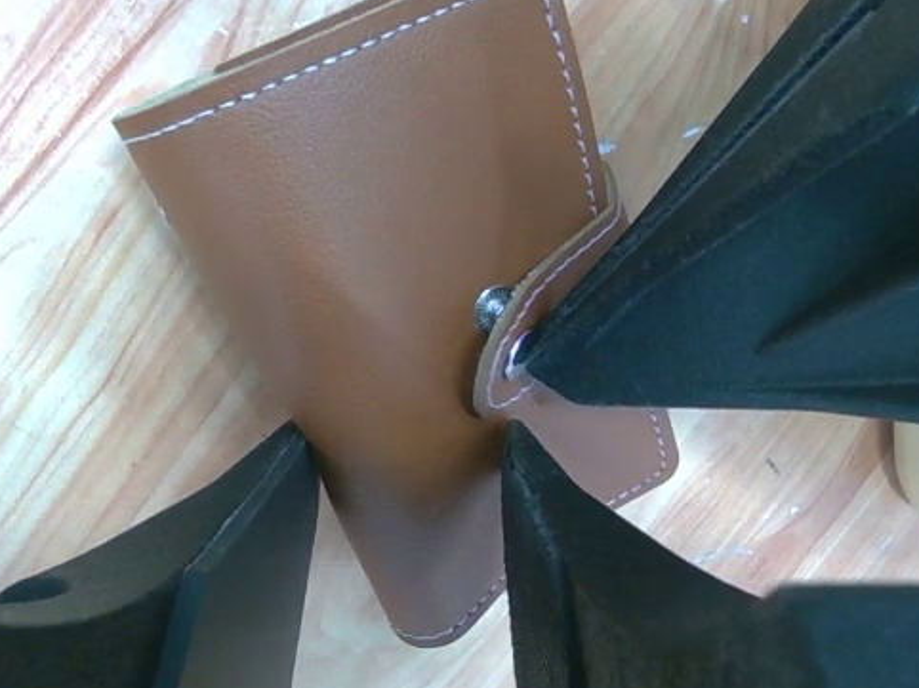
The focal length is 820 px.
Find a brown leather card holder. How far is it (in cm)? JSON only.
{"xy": [378, 178], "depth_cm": 11.6}
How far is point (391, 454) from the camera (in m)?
0.132
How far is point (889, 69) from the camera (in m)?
0.085
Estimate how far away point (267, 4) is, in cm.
13.4
